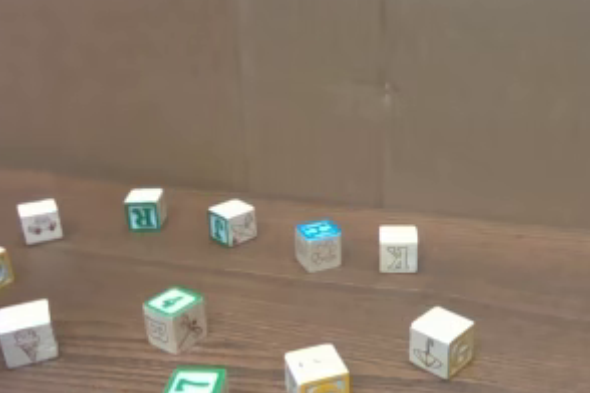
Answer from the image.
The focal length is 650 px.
Question: Which thirds line would the white cube seen at (440,345) have to cross the centre of the frame to reach: right or left?
Answer: left

Question: If this photo were rotated 180 degrees, would the white cube seen at (440,345) end up left of centre?
Answer: yes

